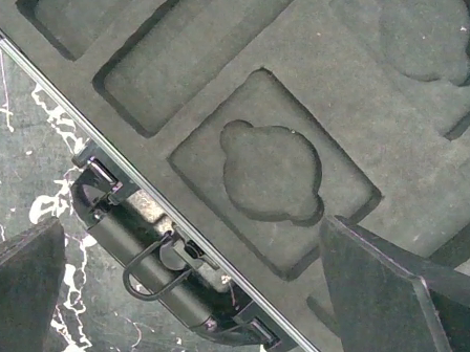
How far are the tips of the gripper jaws from the moulded tray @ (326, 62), in mm? No need to be exact.

Roughly 114mm

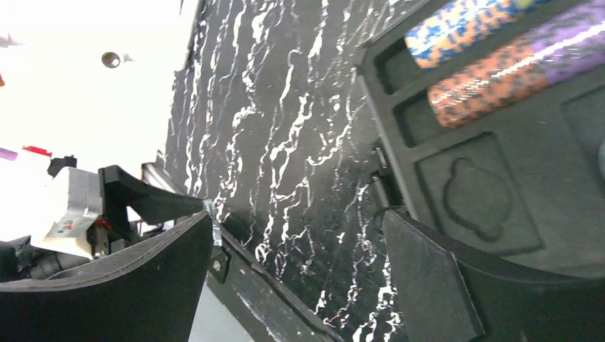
How far are the tips of the gripper jaws from the moulded tray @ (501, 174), in mm? No need to be exact.

Roughly 176mm

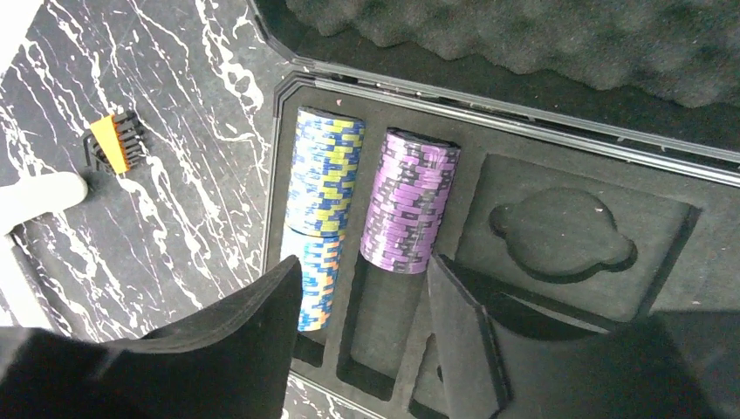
How far are the tips of the gripper jaws from the case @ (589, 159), in mm? No need to be exact.

Roughly 108mm

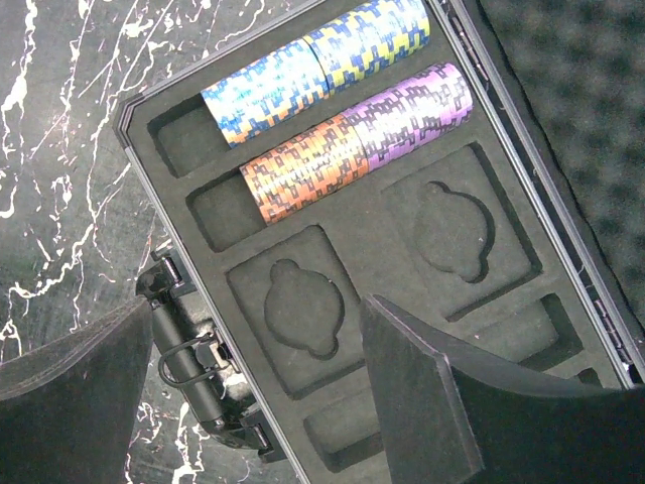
How far are the tips of the gripper jaws from the case, in mm? No need to be exact.

Roughly 225mm

